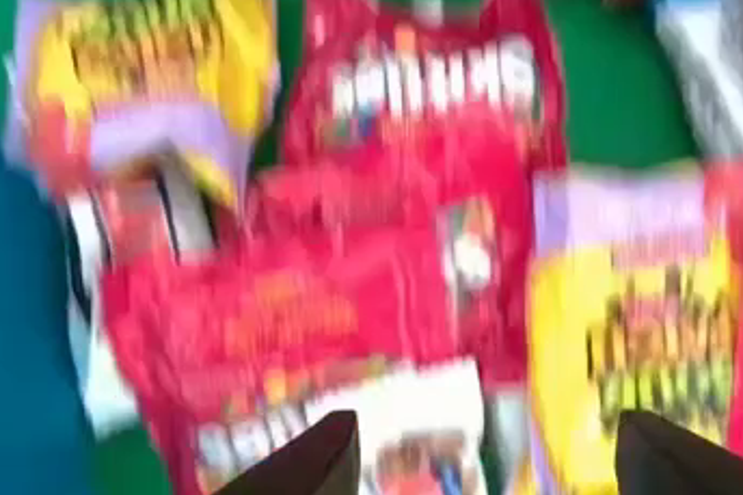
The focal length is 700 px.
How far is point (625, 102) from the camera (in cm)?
20.2
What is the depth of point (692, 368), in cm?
16.4
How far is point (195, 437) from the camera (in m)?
0.18
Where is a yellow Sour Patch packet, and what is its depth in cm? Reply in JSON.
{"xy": [145, 61], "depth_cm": 17.1}
